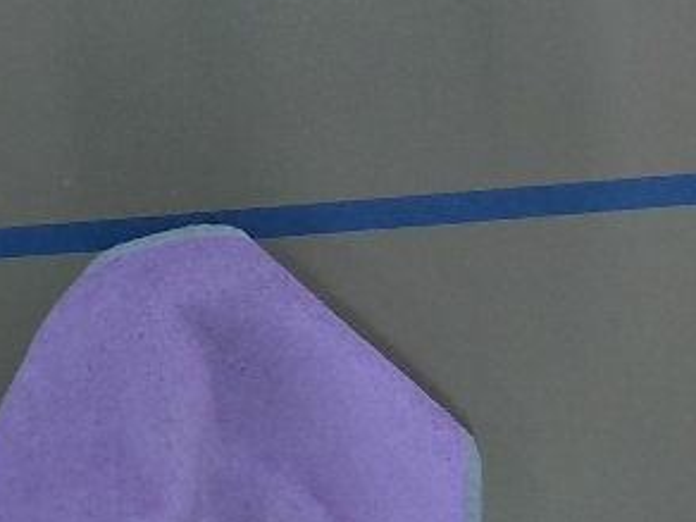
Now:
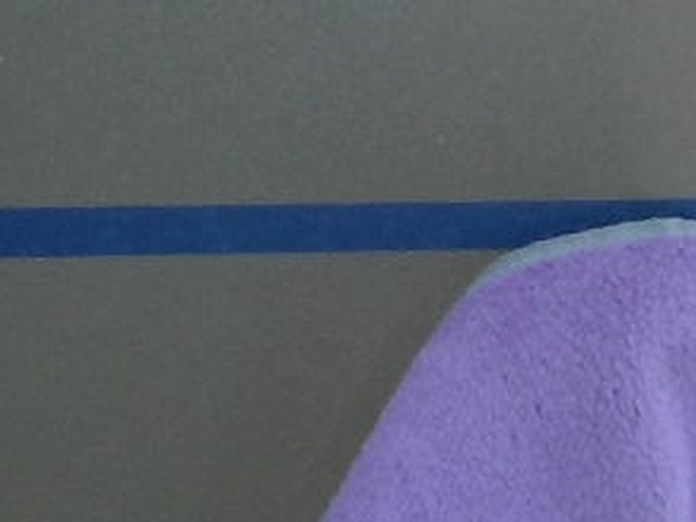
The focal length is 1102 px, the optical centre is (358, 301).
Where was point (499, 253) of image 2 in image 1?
[99, 253]
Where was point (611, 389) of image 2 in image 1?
[139, 333]
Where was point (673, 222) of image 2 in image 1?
[202, 227]
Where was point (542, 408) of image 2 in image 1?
[103, 347]
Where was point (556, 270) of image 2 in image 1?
[120, 262]
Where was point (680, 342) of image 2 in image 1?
[188, 302]
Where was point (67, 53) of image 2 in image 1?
out of view
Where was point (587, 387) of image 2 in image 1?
[126, 333]
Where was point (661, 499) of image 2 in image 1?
[173, 399]
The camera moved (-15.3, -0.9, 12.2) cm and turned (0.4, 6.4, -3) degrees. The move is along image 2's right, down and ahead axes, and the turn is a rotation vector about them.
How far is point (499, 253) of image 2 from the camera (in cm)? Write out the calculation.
Same point in image 1: (99, 253)
Lens distortion: small
Without the rotation = (99, 253) rotated by (-0.4, -6.4, 3) degrees = (-32, 242)
Disparity in x = -32 - 499 = -531 px
Pixels from centre = -32 - 358 = -390 px
Depth = (focal length × move right - pixels from centre × move ahead) / disparity = (1102 × (-15.3) - (-390) × 12.2) / (-531) = (-16860.6 - (-4758)) / (-531) = -12102.6 / (-531) = 22.8 cm
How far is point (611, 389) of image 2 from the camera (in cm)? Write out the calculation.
Same point in image 1: (139, 333)
Lens distortion: small
Without the rotation = (139, 333) rotated by (-0.4, -6.4, 3) degrees = (6, 327)
Disparity in x = 6 - 611 = -605 px
Pixels from centre = 6 - 358 = -352 px
Depth = (focal length × move right - pixels from centre × move ahead) / disparity = (1102 × (-15.3) - (-352) × 12.2) / (-605) = (-16860.6 - (-4294.4)) / (-605) = -12566.2 / (-605) = 20.8 cm
